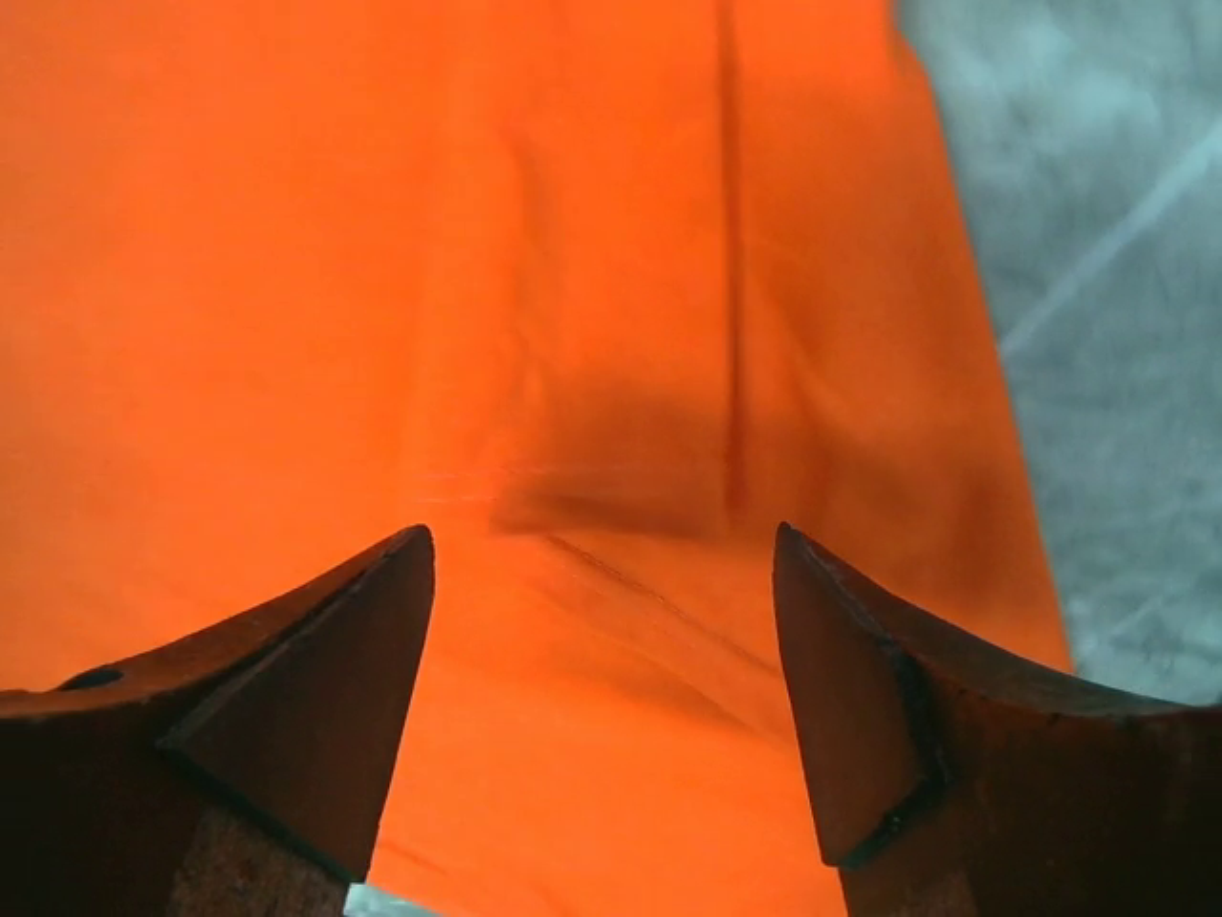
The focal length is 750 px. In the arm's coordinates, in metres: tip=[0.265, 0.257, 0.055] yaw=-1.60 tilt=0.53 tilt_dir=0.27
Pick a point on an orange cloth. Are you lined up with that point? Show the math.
Orange cloth: pixel (587, 287)
Spot straight below the gripper: (636, 468)
Error right in the image ≈ -0.011 m
Error up in the image ≈ 0.044 m
Image right, in the arm's axes = (cos(yaw), sin(yaw)) = (cos(-1.60), sin(-1.60)) = (-0.029, -1.000)
Image up, in the arm's axes = (-sin(yaw), cos(yaw)) = (1.000, -0.029)
Move = error right × image right + error up × image up = -0.011 × (-0.029, -1.000) + 0.044 × (1.000, -0.029) = (0.044, 0.010) m
New position = tip + move = (0.265, 0.257) + (0.044, 0.010) = (0.309, 0.267) m
Length of the move = √(0.044² + 0.010²) = 0.045 m
Lined up (within 0.02 m)? 0.045 ≥ 0.02, so no
